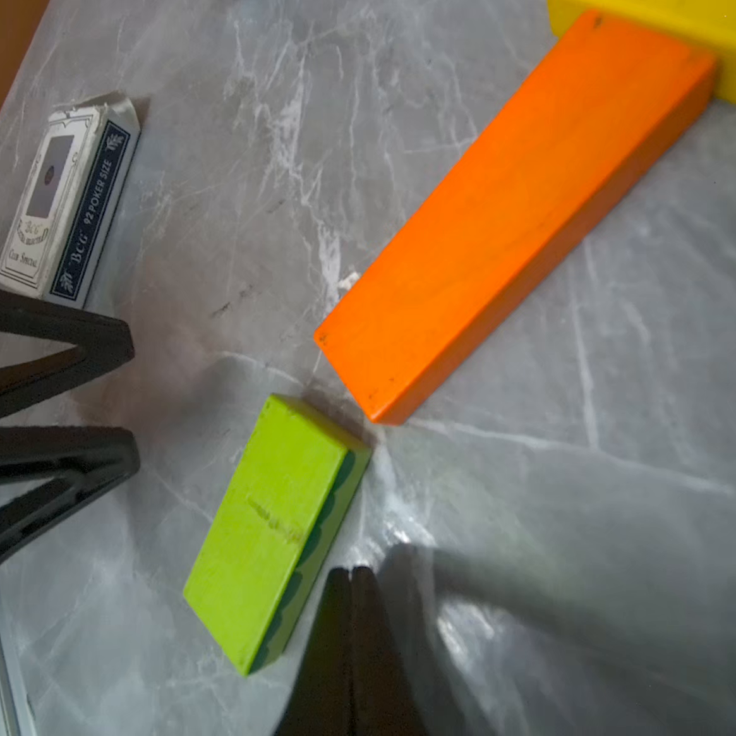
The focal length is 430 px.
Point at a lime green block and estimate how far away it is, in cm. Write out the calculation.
Pixel: (294, 484)
Edge pixels: (216, 512), (323, 561)
Span in the image = √((323 − 216)² + (561 − 512)²) = 118 px
Physical span ≈ 3.1 cm
Depth = focal length × physical span ÷ span in the image = 430 × 3.1 ÷ 118 = 11.3 cm
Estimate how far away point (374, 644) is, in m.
0.071
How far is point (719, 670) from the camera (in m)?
0.069
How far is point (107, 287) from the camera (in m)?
0.200
